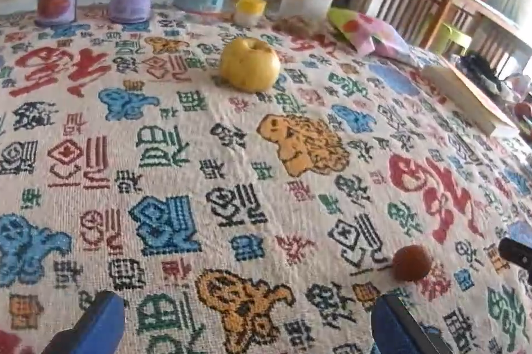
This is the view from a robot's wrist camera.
To swap the places of the reddish-brown round fruit at pixel (x=411, y=262) and the yellow apple-like fruit at pixel (x=251, y=67), which way in the image must the yellow apple-like fruit at pixel (x=251, y=67) move, right or left? -> right
If the photo is revealed on screen with an upward wipe, which of the yellow apple-like fruit at pixel (x=251, y=67) or the reddish-brown round fruit at pixel (x=411, y=262) shows up first? -> the reddish-brown round fruit
Numbering the items starting from the image's right edge, which gets number 1, the yellow apple-like fruit at pixel (x=251, y=67) or the reddish-brown round fruit at pixel (x=411, y=262)? -> the reddish-brown round fruit
If a gripper can open just wide enough to grasp the yellow apple-like fruit at pixel (x=251, y=67), can it open wide enough to grasp the reddish-brown round fruit at pixel (x=411, y=262)? -> yes
